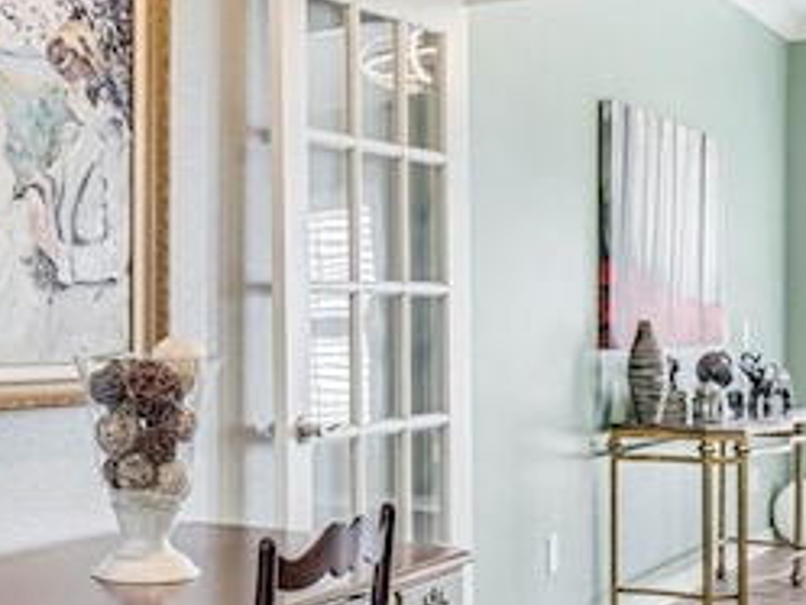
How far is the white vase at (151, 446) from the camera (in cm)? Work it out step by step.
Endpoints: (167, 336), (167, 586)
Real span ≈ 37.0 cm
Apparent span = 586 − 336 = 250 px
Focal length ≈ 1430 px
Distance = focal length × real span ÷ apparent span = 1430 × 37.0 ÷ 250 = 211.6 cm
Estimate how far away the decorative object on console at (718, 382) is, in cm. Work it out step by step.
Endpoints: (716, 349), (715, 425)
Real span ≈ 29.2 cm
Apparent span = √((716 − 715)² + (425 − 349)²) = 76 px
Distance = focal length × real span ÷ apparent span = 1430 × 29.2 ÷ 76 = 549.4 cm
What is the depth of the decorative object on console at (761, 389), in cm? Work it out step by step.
Endpoints: (759, 353), (759, 418)
Real span ≈ 27.6 cm
Apparent span = 418 − 353 = 65 px
Distance = focal length × real span ÷ apparent span = 1430 × 27.6 ÷ 65 = 607.2 cm
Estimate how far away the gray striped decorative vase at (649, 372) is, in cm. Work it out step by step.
Endpoints: (644, 319), (649, 425)
Real span ≈ 39.0 cm
Apparent span = √((649 − 644)² + (425 − 319)²) = 106 px
Distance = focal length × real span ÷ apparent span = 1430 × 39.0 ÷ 106 = 526.1 cm
